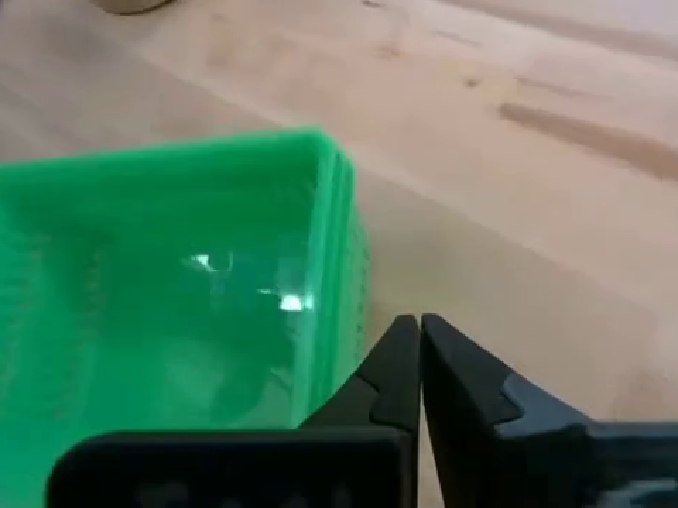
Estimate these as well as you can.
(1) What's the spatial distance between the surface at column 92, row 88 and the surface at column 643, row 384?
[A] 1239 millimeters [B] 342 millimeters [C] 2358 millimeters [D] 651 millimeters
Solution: [B] 342 millimeters
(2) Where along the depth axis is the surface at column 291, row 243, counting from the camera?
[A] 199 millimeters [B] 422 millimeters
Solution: [A] 199 millimeters
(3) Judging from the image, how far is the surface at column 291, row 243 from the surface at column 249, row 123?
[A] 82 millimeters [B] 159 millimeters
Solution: [A] 82 millimeters
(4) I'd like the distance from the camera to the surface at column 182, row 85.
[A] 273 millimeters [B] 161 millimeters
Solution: [A] 273 millimeters
